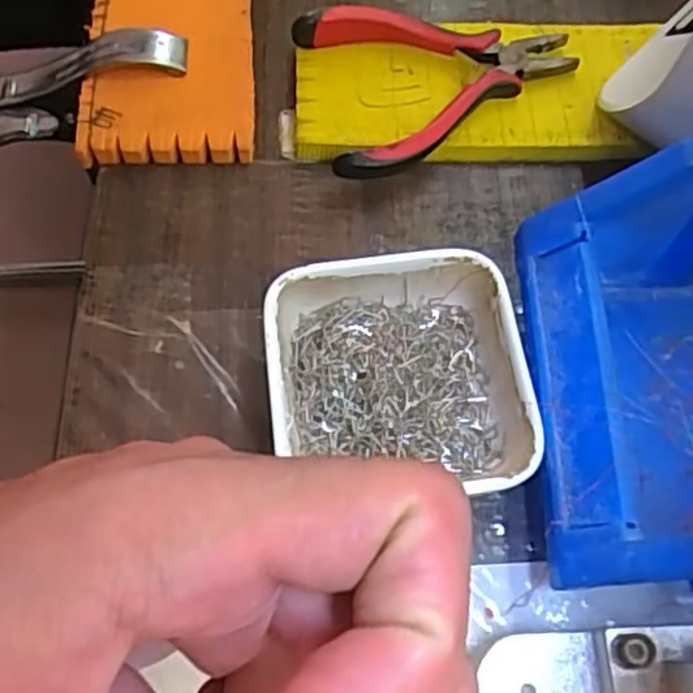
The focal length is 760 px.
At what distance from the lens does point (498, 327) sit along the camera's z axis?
0.253m

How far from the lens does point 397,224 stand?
0.976 feet

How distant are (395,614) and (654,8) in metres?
0.325

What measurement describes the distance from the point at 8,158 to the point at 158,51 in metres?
0.825

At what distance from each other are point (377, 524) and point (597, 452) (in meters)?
0.136

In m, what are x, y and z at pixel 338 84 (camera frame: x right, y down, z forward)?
(-0.003, -0.109, 0.309)

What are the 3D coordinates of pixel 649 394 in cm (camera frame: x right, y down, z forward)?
(10.6, 1.6, 26.6)

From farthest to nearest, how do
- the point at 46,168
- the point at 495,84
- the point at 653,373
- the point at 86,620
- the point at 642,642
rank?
the point at 46,168 > the point at 495,84 > the point at 653,373 > the point at 642,642 > the point at 86,620

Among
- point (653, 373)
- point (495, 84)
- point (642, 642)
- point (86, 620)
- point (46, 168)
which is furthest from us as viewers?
point (46, 168)

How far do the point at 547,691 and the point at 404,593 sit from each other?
139 mm

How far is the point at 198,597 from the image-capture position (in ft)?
0.336

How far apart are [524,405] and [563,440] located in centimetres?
1.6

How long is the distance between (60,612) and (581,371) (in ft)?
0.567

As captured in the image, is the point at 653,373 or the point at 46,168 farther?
the point at 46,168

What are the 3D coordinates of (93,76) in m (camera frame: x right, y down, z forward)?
(-0.102, -0.110, 0.307)

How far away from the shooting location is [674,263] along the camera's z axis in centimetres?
26.9

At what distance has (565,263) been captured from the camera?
24.6 cm

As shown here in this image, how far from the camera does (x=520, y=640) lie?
0.732 feet

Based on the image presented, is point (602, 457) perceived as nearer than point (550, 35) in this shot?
Yes

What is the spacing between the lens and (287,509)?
4.14 inches

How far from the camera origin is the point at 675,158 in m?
0.219

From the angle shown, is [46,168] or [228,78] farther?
[46,168]

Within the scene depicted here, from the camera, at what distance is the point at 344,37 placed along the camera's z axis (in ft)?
1.023
